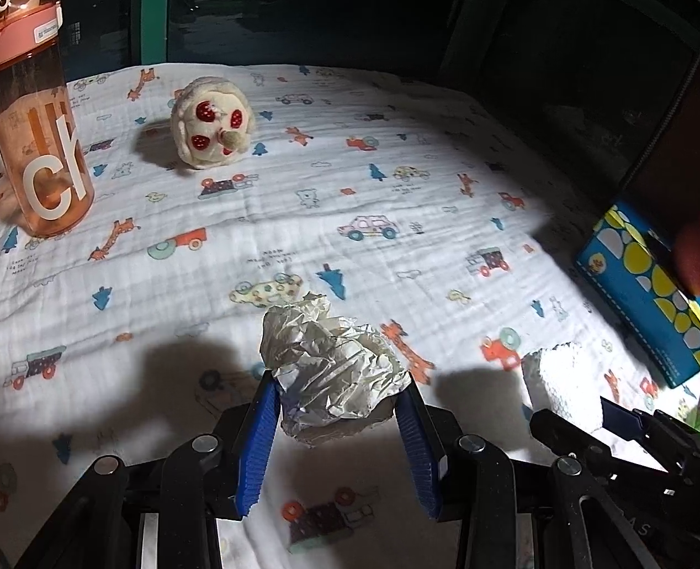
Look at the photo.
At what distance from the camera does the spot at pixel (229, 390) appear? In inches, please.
7.1in
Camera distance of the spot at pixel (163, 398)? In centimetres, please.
16.5cm
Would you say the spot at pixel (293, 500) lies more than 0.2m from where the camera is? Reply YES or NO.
NO
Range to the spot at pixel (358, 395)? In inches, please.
3.9in
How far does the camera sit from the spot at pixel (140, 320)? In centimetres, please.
19.0cm
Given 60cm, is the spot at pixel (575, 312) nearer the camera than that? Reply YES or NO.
YES
